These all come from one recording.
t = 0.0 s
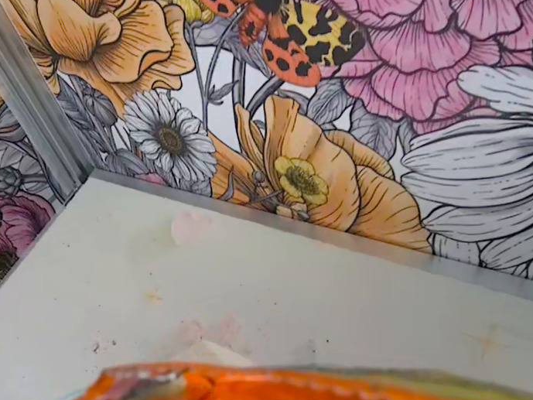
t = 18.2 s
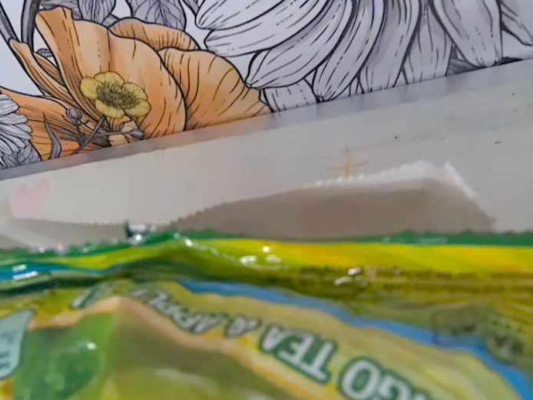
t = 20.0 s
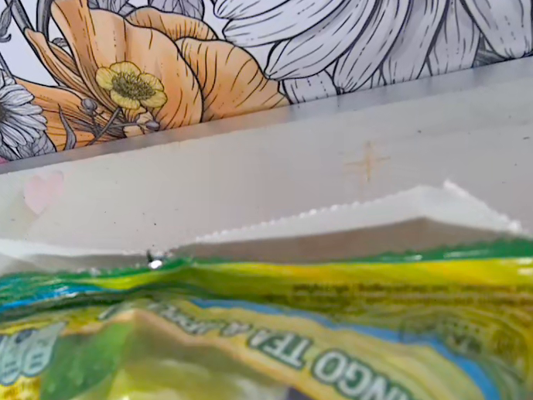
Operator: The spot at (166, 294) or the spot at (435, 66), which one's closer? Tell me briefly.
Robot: The spot at (166, 294) is nearer.
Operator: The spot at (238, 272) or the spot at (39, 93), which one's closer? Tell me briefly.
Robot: Pretty sure it's the spot at (238, 272).
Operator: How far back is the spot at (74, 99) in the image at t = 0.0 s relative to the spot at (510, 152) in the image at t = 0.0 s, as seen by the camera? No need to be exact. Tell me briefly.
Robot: About 10 in further away.
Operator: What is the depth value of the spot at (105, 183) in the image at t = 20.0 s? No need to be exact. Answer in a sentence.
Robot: The camera is 21 in from the spot at (105, 183) in the image at t = 20.0 s.
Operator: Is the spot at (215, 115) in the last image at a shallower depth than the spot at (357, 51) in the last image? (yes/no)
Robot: no
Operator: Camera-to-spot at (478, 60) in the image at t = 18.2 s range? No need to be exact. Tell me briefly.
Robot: It's 19 in away.
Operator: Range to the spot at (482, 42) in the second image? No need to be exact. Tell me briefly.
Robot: Looks like 18 in.
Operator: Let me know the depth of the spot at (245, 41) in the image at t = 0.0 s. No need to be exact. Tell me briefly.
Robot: About 19 in from the camera.
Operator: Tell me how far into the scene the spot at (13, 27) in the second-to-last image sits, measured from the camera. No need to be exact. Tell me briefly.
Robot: About 18 in from the camera.
